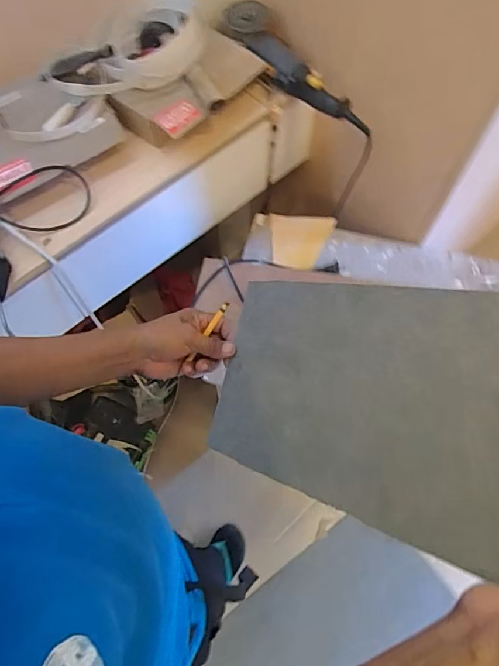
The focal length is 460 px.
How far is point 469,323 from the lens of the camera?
1.258 feet

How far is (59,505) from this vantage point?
29.9 cm

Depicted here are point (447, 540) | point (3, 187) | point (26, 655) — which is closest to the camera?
point (26, 655)

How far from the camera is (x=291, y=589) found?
1359 mm

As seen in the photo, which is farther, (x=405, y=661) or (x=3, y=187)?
(x=3, y=187)

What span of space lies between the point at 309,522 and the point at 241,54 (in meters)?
1.183

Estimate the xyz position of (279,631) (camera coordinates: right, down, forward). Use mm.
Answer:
(80, 824, 1279)

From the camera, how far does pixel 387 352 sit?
426 millimetres

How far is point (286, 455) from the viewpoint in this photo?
471 millimetres

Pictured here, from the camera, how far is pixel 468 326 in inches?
15.09

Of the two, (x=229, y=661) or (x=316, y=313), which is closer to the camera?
(x=316, y=313)

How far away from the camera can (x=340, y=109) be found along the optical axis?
2.884 ft

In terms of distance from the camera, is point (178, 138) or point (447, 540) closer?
point (447, 540)

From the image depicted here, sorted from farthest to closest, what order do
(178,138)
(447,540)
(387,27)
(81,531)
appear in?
(387,27) → (178,138) → (447,540) → (81,531)

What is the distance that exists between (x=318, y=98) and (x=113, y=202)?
1.464ft

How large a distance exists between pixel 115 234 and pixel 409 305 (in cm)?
62.8

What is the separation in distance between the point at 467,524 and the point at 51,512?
296 mm

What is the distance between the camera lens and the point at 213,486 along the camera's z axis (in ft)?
4.561

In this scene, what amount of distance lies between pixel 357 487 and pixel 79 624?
0.252m

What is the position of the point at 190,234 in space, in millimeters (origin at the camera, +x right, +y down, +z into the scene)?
(-136, -223, 1030)

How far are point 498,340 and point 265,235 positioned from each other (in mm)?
783

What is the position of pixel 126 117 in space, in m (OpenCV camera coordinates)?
(-0.233, -0.405, 0.850)

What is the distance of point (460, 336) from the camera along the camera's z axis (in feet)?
1.266
